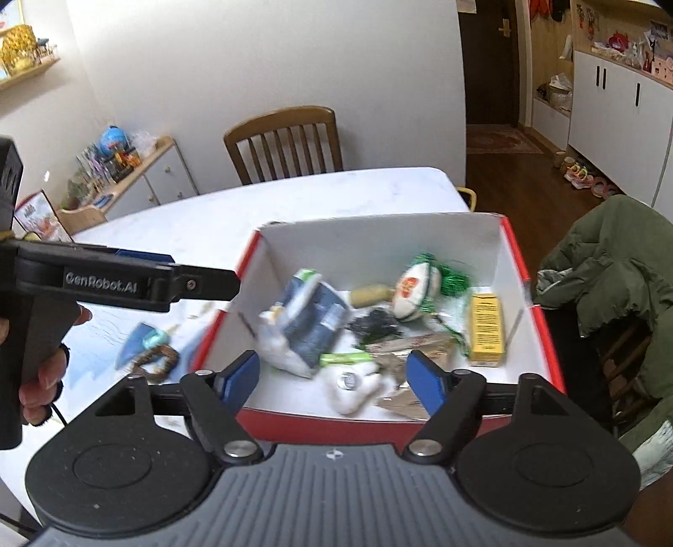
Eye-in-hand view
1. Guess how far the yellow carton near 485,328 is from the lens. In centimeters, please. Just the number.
28.7
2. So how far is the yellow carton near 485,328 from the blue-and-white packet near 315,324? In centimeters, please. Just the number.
17.7
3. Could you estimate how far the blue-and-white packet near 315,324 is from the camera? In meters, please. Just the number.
0.333
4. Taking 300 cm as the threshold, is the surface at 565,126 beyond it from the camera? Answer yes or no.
no
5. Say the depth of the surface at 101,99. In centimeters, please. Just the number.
99.9
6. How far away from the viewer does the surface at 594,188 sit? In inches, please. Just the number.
60.4
